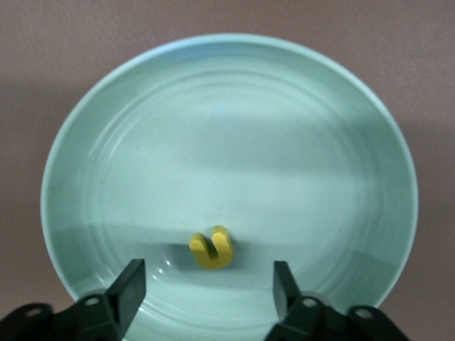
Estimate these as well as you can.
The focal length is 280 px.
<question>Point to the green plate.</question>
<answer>79,142</answer>
